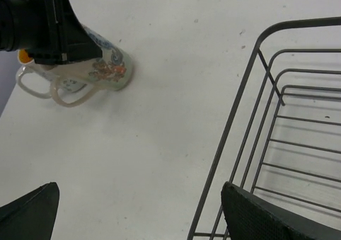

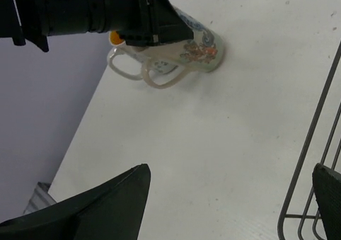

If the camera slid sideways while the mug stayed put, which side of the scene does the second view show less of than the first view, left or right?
Right
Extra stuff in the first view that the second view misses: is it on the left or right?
Right
